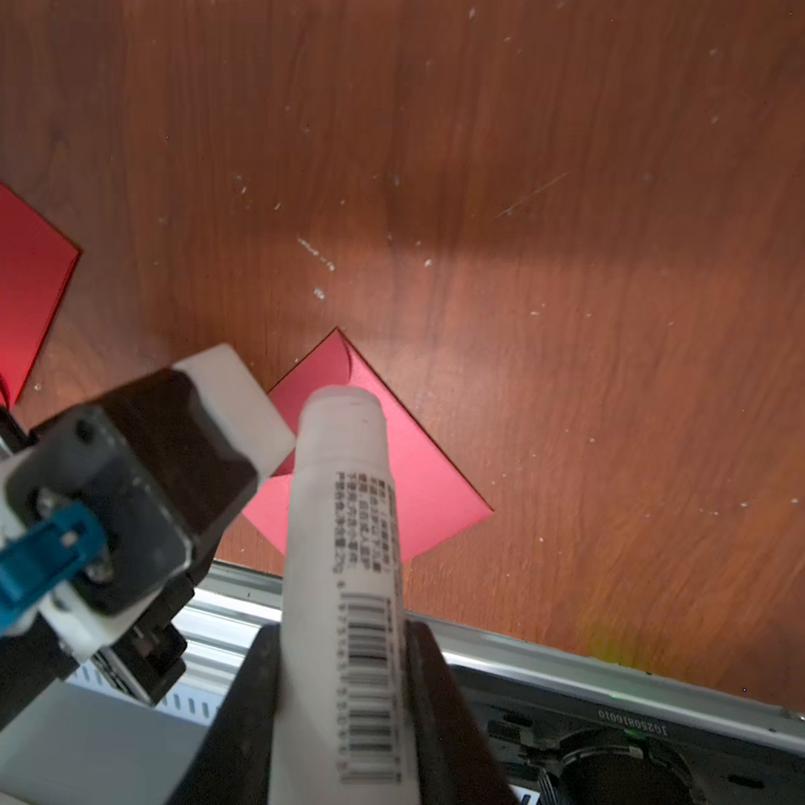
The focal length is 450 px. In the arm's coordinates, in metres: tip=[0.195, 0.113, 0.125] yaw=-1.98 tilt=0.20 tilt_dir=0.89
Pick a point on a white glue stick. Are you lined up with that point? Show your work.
White glue stick: at (341, 722)
Where the gripper would land: (401, 409)
Gap right in the picture ≈ 0.002 m
Gap up in the picture ≈ 0.013 m (as if seen from straight overhead; perspective puts the point's pixel below the landing spot)
Picture right, in the arm's axes = (cos(yaw), sin(yaw)) = (cos(-1.98), sin(-1.98)) = (-0.398, -0.917)
Picture up, in the arm's axes = (-sin(yaw), cos(yaw)) = (0.917, -0.398)
Move = gap right × picture right + gap up × picture up = 0.002 × (-0.398, -0.917) + 0.013 × (0.917, -0.398) = (0.011, -0.007) m
New position = tip + move = (0.195, 0.113) + (0.011, -0.007) = (0.206, 0.106) m
Distance to move = √(0.011² + (-0.007)²) = 0.013 m
Lined up (within 0.02 m)? 0.013 < 0.02, so yes
